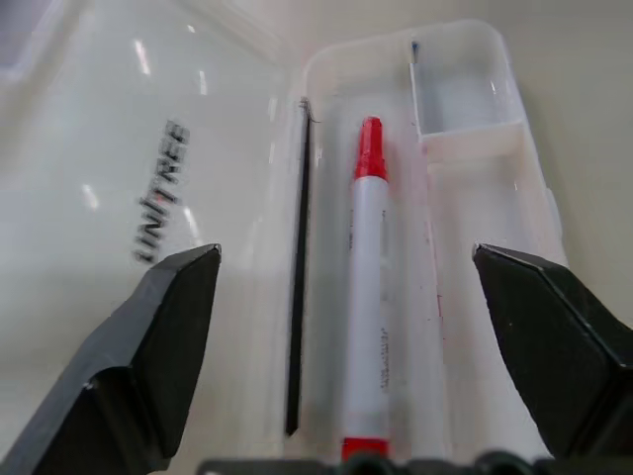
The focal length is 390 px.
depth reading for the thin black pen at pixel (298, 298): 5.4 inches
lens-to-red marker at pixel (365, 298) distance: 5.1 inches
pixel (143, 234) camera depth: 4.5 inches
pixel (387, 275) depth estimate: 5.1 inches
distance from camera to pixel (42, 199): 4.0 inches
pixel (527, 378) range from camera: 3.1 inches
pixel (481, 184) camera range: 5.8 inches
